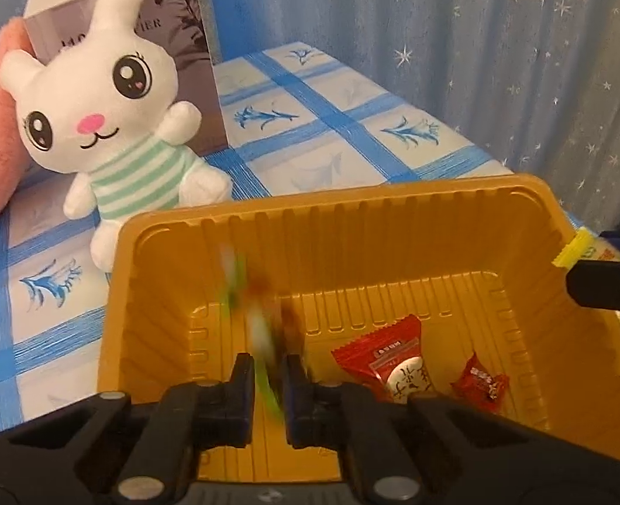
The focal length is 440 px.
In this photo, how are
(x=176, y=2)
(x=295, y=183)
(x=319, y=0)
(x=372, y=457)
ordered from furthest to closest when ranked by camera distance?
1. (x=319, y=0)
2. (x=295, y=183)
3. (x=176, y=2)
4. (x=372, y=457)

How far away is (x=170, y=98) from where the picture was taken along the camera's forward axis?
0.27m

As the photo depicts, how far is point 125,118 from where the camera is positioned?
0.25m

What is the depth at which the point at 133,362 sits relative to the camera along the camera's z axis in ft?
0.65

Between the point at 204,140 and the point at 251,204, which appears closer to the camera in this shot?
the point at 251,204

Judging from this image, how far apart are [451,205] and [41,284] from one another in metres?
0.31

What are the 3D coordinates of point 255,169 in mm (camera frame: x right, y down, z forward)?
(-47, -73, 375)

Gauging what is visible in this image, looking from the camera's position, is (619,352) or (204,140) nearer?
(619,352)

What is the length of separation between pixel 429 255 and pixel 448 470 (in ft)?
0.73

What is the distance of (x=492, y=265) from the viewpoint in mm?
290

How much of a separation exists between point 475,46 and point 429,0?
0.10 metres

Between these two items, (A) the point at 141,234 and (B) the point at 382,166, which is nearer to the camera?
(A) the point at 141,234

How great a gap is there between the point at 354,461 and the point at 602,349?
0.650 ft

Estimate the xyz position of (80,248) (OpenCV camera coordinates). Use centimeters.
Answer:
(-18.7, -0.4, 32.3)

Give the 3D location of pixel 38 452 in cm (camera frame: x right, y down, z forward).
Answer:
(-4.7, 3.5, 6.0)

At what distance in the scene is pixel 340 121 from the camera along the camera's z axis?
1.369 feet

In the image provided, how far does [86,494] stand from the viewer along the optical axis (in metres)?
0.05

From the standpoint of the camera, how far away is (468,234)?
0.896 ft

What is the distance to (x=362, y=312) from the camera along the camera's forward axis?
279 mm

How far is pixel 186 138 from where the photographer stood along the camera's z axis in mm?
288

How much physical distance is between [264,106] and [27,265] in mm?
287

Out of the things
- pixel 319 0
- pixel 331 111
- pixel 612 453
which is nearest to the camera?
pixel 612 453

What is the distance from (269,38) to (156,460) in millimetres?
595
